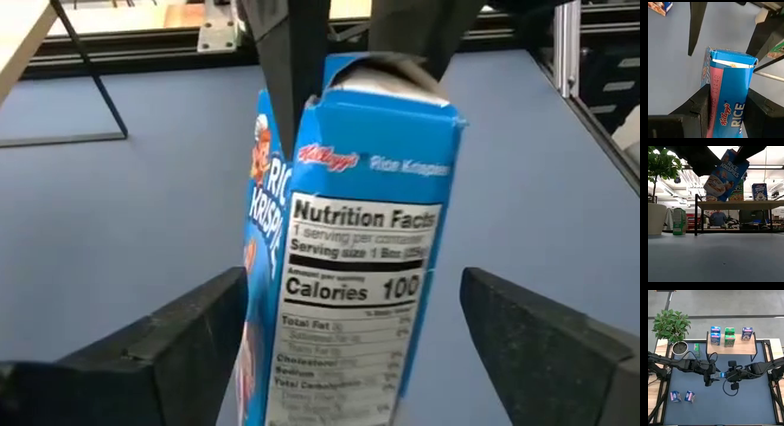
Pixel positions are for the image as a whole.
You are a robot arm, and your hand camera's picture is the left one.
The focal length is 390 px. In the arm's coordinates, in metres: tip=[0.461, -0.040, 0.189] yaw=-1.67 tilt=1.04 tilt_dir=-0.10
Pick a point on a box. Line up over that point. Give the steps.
Box: pixel (346, 278)
Spot straight below the gripper: (356, 283)
Error right in the image ≈ -0.004 m
Error up in the image ≈ -0.011 m
Image right, in the arm's axes = (cos(yaw), sin(yaw)) = (cos(-1.67), sin(-1.67)) = (-0.099, -0.995)
Image up, in the arm's axes = (-sin(yaw), cos(yaw)) = (0.995, -0.099)
Move = error right * image right + error up * image up = -0.004 * (-0.099, -0.995) + (-0.011) * (0.995, -0.099) = (-0.011, 0.005) m
New position = tip + move = (0.461, -0.040) + (-0.011, 0.005) = (0.450, -0.035) m
Length of the move = sqrt((-0.011)^2 + 0.005^2) = 0.012 m
Lined up before moving (within 0.02 m)? 0.012 < 0.02, so yes
